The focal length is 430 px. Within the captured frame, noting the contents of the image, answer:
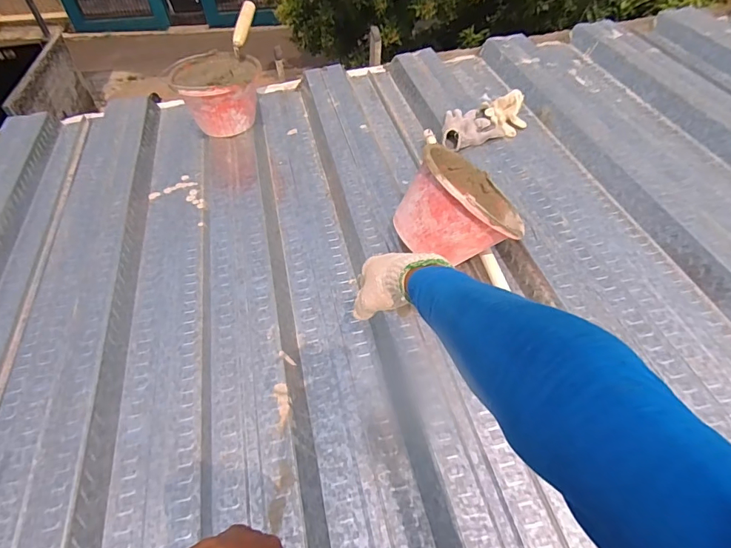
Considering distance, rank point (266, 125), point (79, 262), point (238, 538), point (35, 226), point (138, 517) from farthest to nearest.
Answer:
point (266, 125) → point (35, 226) → point (79, 262) → point (138, 517) → point (238, 538)

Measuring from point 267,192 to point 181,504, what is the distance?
698mm

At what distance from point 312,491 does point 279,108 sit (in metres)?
1.16

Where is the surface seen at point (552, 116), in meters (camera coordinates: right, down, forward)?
(0.520, -0.444, 1.261)

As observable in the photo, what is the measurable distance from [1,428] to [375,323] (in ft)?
2.23

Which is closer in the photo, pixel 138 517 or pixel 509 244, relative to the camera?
pixel 138 517

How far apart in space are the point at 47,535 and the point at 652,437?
738 millimetres

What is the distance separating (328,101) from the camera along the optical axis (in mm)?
1292

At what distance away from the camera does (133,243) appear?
0.95 metres

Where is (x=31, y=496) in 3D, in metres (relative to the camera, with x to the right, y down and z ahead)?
(-0.493, 0.327, 0.601)

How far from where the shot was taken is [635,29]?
64.04 inches

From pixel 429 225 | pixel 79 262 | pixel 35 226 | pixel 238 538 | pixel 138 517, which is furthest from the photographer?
pixel 35 226

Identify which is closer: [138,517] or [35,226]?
[138,517]

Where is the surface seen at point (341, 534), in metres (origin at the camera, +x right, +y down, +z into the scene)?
(-0.037, 0.374, 0.622)

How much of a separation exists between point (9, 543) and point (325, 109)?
1170 millimetres

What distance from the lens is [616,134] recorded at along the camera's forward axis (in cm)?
114.5

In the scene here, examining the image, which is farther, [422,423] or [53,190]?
[53,190]

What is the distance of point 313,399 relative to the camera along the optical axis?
0.75 meters

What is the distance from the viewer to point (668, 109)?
1258 millimetres

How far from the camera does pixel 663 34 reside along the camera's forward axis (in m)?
1.58

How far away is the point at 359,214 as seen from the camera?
97.0 centimetres

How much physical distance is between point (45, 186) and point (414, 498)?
47.25 inches

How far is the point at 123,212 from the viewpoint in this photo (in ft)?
3.22
